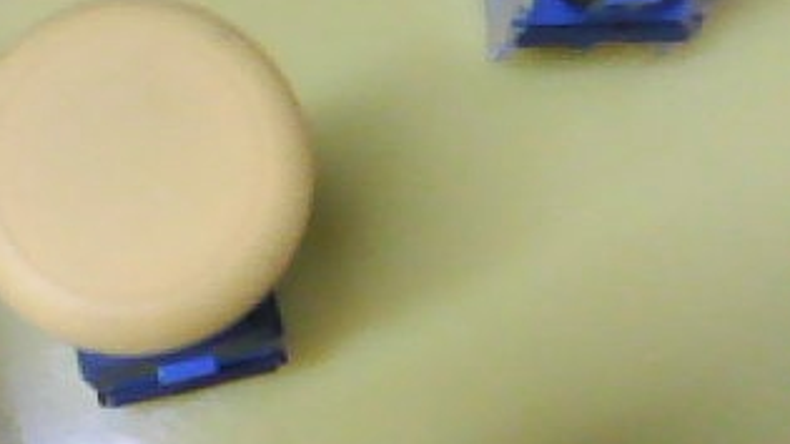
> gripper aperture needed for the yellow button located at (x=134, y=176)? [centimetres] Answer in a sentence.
The true width of the yellow button located at (x=134, y=176) is 3.8 cm.
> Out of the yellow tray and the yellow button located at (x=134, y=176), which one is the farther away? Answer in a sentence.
Between the yellow tray and the yellow button located at (x=134, y=176), the greater distance from the camera belongs to the yellow tray.
